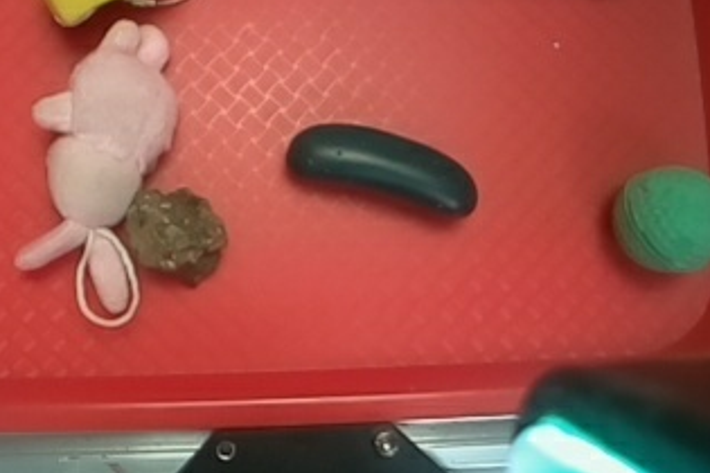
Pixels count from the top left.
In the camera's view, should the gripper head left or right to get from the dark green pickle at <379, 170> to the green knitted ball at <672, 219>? Right.
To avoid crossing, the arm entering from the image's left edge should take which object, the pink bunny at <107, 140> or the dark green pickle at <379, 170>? The pink bunny.
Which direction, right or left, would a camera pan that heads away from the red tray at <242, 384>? Right.
